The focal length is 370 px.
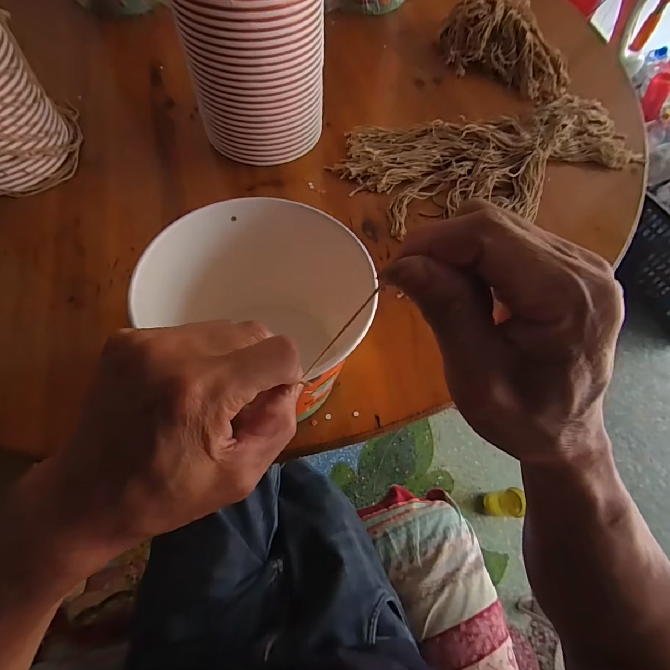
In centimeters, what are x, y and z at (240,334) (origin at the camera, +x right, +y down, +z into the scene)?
(-4.7, 0.0, 18.6)

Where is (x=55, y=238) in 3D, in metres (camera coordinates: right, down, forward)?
(-0.327, -0.113, 0.433)

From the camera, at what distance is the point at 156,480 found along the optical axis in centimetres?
14.9

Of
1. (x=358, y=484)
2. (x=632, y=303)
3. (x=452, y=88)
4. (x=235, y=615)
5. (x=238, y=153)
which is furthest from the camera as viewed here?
(x=632, y=303)

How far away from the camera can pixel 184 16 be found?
1.228 ft

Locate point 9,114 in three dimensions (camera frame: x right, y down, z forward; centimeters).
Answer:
(-36.2, -24.5, 41.1)

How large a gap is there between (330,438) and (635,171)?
0.56 metres

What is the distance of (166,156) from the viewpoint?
0.50m

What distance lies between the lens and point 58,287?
40.7 cm

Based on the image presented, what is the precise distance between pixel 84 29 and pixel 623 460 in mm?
1655

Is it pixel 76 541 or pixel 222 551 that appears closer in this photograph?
pixel 76 541

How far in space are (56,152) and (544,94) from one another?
28.08 inches

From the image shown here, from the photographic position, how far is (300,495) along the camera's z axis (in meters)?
0.47

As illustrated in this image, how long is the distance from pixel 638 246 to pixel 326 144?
50.00 inches

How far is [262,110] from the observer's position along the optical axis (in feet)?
1.46

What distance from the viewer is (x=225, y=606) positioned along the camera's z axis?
364 millimetres

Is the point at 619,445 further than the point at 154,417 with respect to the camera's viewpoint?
Yes

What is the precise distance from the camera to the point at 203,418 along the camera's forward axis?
0.491 ft

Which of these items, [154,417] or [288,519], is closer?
[154,417]

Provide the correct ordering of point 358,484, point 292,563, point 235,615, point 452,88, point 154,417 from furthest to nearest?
point 358,484
point 452,88
point 292,563
point 235,615
point 154,417

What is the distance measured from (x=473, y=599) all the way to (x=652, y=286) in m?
1.29

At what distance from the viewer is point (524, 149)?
50.2 cm

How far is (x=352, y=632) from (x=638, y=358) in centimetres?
132.9
